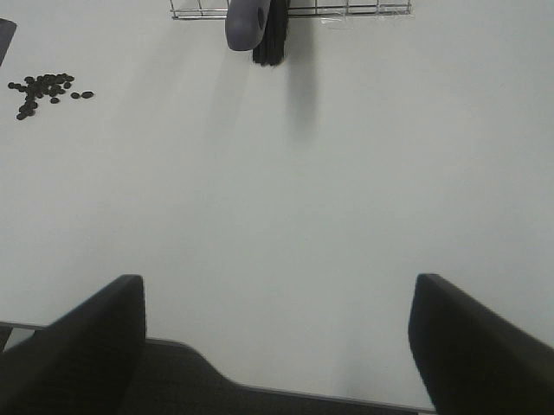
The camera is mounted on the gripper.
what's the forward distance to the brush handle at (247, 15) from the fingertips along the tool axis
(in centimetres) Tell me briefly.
About 26.2 cm.
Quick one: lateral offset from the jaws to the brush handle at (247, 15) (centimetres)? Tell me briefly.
Estimate: 1.8 cm to the left.
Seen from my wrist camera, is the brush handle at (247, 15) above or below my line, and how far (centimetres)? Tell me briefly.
Should be 8.0 cm up.
